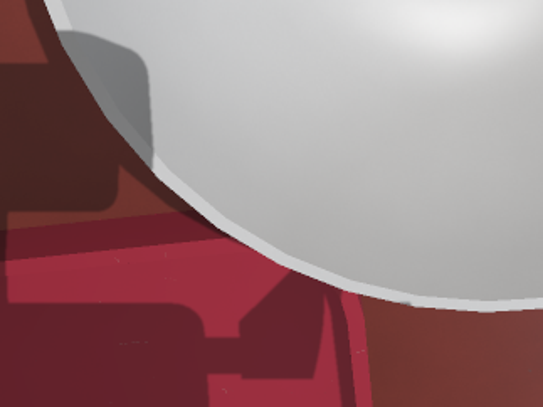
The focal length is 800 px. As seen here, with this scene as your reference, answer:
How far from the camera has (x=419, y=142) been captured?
20.1 centimetres

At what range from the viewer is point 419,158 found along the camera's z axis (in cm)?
19.9

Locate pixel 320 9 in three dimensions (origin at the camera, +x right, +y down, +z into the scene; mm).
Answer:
(12, -49, 200)

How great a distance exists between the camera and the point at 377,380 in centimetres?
27.4

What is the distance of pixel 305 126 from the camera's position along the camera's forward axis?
0.633 feet

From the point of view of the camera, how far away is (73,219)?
244 mm

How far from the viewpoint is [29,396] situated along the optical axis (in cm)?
27.6

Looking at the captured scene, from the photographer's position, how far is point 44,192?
0.24 meters

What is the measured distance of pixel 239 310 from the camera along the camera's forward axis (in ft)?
0.84

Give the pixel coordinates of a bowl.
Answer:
[449, 15]

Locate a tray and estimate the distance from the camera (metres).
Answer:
[91,402], 0.277 metres
